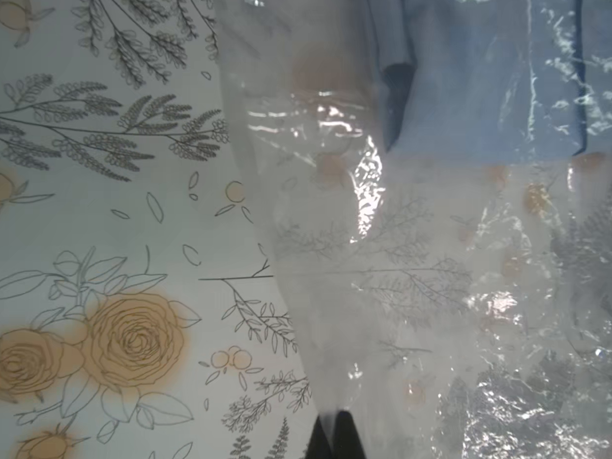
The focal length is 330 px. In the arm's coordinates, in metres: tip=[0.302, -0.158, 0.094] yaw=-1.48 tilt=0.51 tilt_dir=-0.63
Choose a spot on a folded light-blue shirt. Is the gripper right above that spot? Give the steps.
Folded light-blue shirt: pixel (515, 73)
Spot straight below the gripper: (275, 331)
Error right in the picture: about 0.104 m
Error up in the picture: about 0.115 m
Picture right, in the arm's axes = (cos(yaw), sin(yaw)) = (cos(-1.48), sin(-1.48)) = (0.091, -0.996)
Picture up, in the arm's axes = (-sin(yaw), cos(yaw)) = (0.996, 0.091)
Move = error right * picture right + error up * picture up = 0.104 * (0.091, -0.996) + 0.115 * (0.996, 0.091) = (0.124, -0.093) m
Goal = tip + move = (0.302, -0.158) + (0.124, -0.093) = (0.426, -0.251) m
Distance to move = sqrt(0.124^2 + (-0.093)^2) = 0.155 m
Lined up (within 0.02 m)? 0.155 >= 0.02, so no
